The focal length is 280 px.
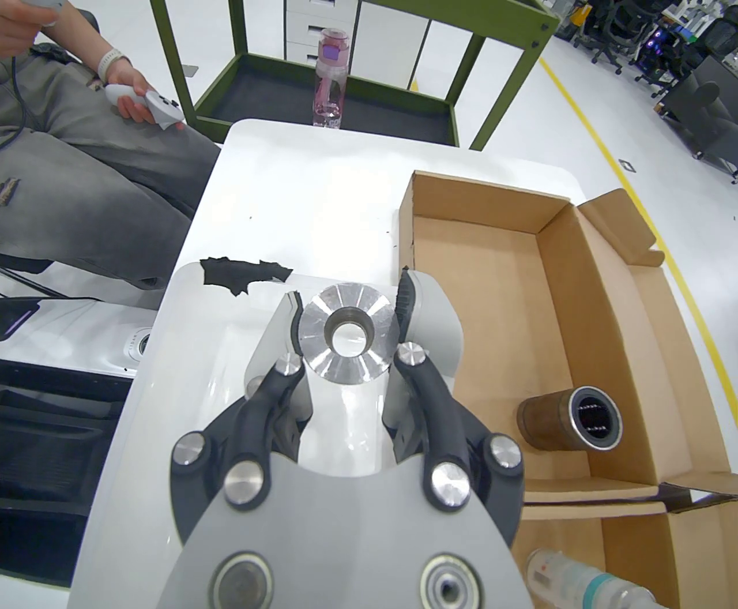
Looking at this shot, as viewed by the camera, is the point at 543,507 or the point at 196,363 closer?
the point at 543,507

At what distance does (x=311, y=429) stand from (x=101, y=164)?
0.573m

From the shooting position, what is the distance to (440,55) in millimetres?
2080

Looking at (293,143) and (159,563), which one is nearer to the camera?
(159,563)

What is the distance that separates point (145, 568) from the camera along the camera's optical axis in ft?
0.615

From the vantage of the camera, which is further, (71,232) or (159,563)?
(71,232)

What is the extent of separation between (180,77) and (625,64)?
502.0 cm

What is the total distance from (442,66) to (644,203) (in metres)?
1.692

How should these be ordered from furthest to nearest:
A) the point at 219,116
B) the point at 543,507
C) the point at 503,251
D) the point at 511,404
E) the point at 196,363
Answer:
1. the point at 219,116
2. the point at 503,251
3. the point at 511,404
4. the point at 196,363
5. the point at 543,507

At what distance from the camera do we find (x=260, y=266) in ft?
0.662

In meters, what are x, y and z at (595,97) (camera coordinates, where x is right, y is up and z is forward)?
(2.078, 1.733, 2.231)

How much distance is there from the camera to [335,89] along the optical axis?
64.6 centimetres

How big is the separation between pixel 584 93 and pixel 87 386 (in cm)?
358.6

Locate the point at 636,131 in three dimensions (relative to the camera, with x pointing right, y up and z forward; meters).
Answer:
(2.306, 1.353, 2.079)

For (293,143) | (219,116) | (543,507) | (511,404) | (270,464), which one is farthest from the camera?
(219,116)

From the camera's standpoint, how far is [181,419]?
0.773ft

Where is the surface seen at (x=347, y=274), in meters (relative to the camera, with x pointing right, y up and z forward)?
(-0.017, 0.023, 0.331)

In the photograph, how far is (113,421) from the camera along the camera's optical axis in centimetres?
50.5

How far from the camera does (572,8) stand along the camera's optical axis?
105.58 inches

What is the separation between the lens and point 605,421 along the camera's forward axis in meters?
0.221

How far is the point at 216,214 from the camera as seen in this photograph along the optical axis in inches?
13.56

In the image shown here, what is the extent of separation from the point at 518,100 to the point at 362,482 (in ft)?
8.607

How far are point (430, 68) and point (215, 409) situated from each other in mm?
2532
